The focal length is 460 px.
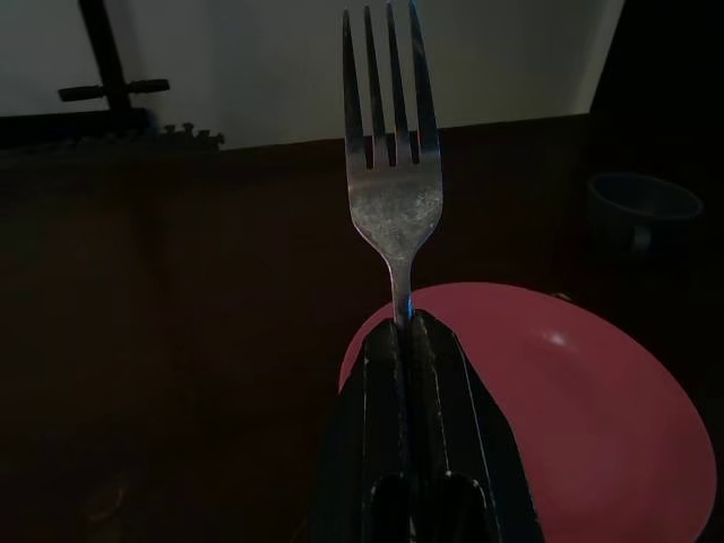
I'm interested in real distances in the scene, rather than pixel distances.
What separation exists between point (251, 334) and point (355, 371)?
0.816 ft

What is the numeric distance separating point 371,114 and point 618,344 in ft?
0.860

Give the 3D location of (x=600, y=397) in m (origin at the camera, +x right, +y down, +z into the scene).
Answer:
(0.143, 0.078, 0.277)

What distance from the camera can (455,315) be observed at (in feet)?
1.069

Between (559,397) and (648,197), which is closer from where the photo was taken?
(559,397)

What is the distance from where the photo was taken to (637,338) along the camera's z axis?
0.325m

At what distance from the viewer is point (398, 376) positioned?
7.9cm

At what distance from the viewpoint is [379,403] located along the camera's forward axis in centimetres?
7.3

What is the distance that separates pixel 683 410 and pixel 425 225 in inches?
9.66

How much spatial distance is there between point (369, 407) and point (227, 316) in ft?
0.917

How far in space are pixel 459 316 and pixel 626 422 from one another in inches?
4.69

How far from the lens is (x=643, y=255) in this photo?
412 mm

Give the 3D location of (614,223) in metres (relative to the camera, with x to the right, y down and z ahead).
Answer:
(0.227, -0.043, 0.413)

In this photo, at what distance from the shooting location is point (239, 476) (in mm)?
231

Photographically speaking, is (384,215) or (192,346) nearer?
(384,215)

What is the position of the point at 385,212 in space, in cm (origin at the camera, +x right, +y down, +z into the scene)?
(0.5, -1.5, 11.8)

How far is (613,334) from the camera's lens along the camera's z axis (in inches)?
12.28

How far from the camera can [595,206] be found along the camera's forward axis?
429 mm

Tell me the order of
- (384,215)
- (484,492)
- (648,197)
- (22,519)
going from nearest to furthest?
1. (484,492)
2. (384,215)
3. (22,519)
4. (648,197)

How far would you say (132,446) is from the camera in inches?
9.56

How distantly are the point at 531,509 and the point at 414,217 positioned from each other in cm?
7.3

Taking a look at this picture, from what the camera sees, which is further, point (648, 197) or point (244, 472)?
point (648, 197)

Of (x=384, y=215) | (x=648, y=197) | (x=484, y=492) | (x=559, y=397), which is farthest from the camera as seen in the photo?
(x=648, y=197)
